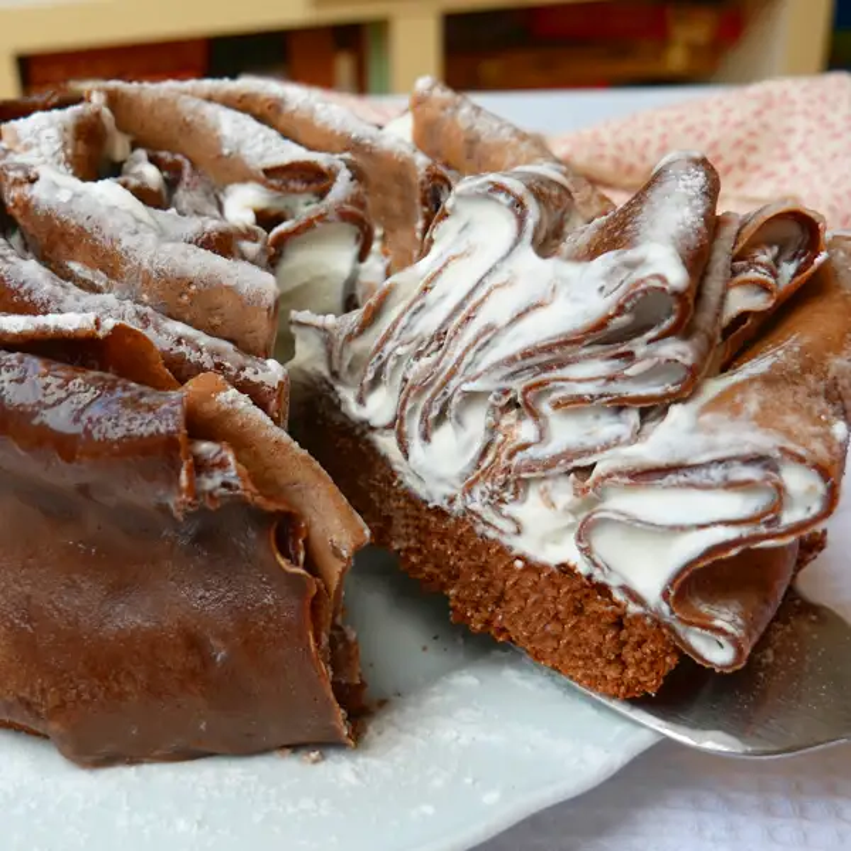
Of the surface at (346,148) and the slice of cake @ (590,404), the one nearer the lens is the slice of cake @ (590,404).
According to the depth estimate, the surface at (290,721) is 0.32m from the camera.
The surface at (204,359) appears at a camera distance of 0.32m.
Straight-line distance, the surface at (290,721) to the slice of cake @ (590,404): 0.08m.
